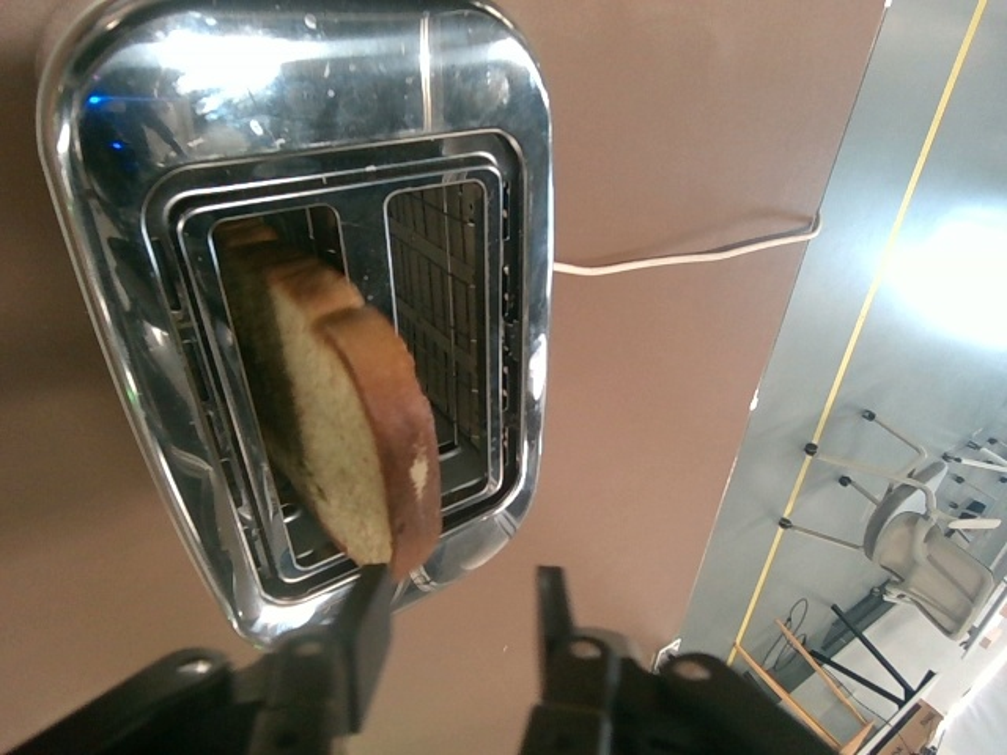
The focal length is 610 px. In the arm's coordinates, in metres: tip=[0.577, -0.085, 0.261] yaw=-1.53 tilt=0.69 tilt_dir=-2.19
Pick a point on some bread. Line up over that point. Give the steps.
Bread: at (339, 409)
Spot straight below the gripper: (409, 525)
Offset right in the picture ≈ -0.010 m
Offset up in the picture ≈ 0.036 m
Picture right, in the arm's axes = (cos(yaw), sin(yaw)) = (cos(-1.53), sin(-1.53)) = (0.041, -0.999)
Picture up, in the arm's axes = (-sin(yaw), cos(yaw)) = (0.999, 0.041)
Move = offset right × picture right + offset up × picture up = -0.010 × (0.041, -0.999) + 0.036 × (0.999, 0.041) = (0.036, 0.011) m
New position = tip + move = (0.577, -0.085) + (0.036, 0.011) = (0.613, -0.074) m
Distance to move = √(0.036² + 0.011²) = 0.038 m
Lined up before moving (within 0.02 m)? 0.038 ≥ 0.02, so no
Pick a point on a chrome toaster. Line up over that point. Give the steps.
Chrome toaster: at (474, 95)
Spot straight below the gripper: (409, 525)
Offset right in the picture ≈ 0.055 m
Offset up in the picture ≈ 0.117 m
Picture right, in the arm's axes = (cos(yaw), sin(yaw)) = (cos(-1.53), sin(-1.53)) = (0.041, -0.999)
Picture up, in the arm's axes = (-sin(yaw), cos(yaw)) = (0.999, 0.041)
Move = offset right × picture right + offset up × picture up = 0.055 × (0.041, -0.999) + 0.117 × (0.999, 0.041) = (0.119, -0.050) m
New position = tip + move = (0.577, -0.085) + (0.119, -0.050) = (0.696, -0.135) m
Distance to move = √(0.119² + (-0.050)²) = 0.129 m
Lined up before moving (within 0.02 m)? 0.129 ≥ 0.02, so no
